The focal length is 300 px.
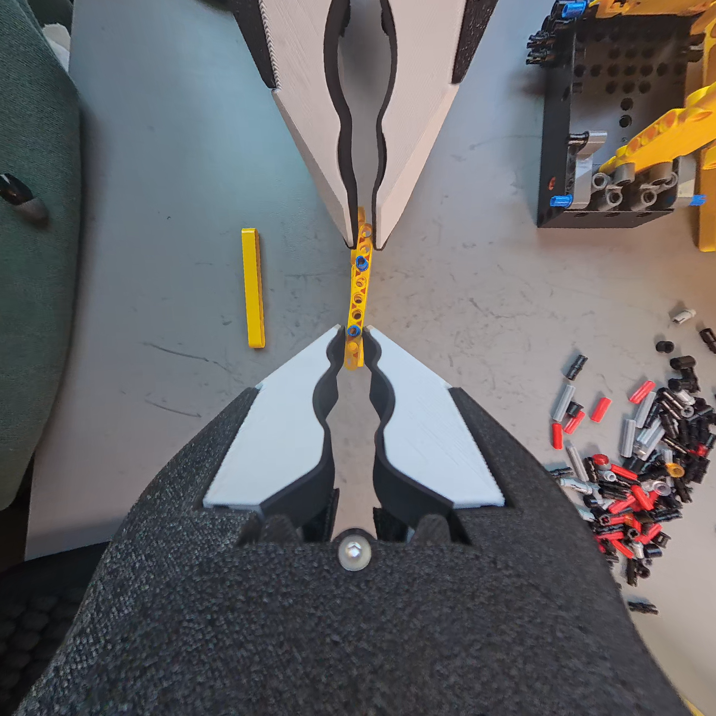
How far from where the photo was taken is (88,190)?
0.184 meters

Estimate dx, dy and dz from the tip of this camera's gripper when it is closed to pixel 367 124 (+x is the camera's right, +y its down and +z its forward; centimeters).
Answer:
(0.6, -12.4, 2.5)

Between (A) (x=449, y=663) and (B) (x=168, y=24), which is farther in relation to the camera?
(B) (x=168, y=24)

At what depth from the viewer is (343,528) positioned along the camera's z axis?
199 millimetres

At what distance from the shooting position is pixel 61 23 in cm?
19.5

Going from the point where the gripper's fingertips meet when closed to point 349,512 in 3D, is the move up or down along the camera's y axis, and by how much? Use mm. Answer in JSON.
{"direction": "down", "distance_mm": 117}

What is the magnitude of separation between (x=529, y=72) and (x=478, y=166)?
2.30 inches

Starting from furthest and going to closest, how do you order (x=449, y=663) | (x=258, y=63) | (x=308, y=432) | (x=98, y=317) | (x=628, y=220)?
(x=98, y=317), (x=628, y=220), (x=258, y=63), (x=308, y=432), (x=449, y=663)

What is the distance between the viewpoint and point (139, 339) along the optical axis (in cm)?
19.1

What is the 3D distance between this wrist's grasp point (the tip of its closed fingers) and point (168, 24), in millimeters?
213

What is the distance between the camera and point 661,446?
0.188 metres

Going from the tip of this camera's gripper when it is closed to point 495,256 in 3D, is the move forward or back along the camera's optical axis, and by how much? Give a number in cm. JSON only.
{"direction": "forward", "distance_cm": 3.0}

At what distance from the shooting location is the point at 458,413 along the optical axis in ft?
0.281

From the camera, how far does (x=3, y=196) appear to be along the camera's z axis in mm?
148

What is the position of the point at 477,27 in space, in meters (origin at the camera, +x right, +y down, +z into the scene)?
(0.035, -0.098, 0.089)

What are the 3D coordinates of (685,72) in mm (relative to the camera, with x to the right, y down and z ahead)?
(163, -142, 149)

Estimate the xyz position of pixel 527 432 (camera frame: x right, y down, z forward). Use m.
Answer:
(0.108, 0.047, 0.191)

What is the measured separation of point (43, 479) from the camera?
200 mm

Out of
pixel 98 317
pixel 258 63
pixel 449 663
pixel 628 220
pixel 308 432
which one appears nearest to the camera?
pixel 449 663

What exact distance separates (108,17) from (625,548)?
1.478 ft

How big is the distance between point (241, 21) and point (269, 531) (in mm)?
146

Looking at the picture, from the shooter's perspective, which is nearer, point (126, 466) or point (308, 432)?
point (308, 432)

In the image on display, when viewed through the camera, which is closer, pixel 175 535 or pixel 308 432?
pixel 175 535

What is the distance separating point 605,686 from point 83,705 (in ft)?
0.215

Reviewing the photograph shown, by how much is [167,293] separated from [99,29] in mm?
156

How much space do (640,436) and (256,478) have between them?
23.3cm

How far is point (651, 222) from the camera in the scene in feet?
0.586
